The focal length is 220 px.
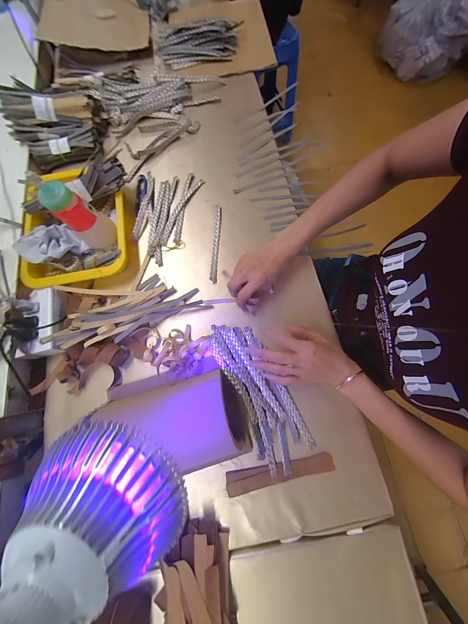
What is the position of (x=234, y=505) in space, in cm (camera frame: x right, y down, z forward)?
(0.1, 29.1, 32.8)

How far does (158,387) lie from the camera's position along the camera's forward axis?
35.9 centimetres

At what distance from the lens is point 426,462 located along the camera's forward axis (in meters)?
0.292

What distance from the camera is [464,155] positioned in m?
0.209

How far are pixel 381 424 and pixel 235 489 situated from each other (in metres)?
0.239

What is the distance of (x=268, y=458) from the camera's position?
33.9 centimetres

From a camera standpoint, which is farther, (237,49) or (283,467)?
(237,49)

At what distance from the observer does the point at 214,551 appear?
299mm

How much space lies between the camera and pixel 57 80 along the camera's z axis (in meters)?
0.568

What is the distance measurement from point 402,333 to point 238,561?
1.296ft

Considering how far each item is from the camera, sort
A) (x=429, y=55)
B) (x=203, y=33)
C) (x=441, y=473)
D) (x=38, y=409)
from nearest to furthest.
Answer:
(x=441, y=473)
(x=38, y=409)
(x=203, y=33)
(x=429, y=55)

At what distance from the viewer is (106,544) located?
0.094 metres

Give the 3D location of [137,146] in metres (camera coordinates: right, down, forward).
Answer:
(-0.227, -0.388, 0.510)

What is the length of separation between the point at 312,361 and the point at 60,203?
0.451 meters

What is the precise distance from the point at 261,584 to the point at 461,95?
7.843 feet

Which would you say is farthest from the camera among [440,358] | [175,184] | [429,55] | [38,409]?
[429,55]

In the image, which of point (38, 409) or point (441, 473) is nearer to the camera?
point (441, 473)

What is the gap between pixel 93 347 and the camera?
365 mm

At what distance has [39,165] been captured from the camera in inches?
19.46

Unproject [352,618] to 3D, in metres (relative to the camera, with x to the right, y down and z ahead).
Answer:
(0.166, 0.430, 0.305)

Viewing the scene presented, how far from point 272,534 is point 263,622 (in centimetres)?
11.0

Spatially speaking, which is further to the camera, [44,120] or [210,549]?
[44,120]

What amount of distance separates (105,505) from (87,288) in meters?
0.409
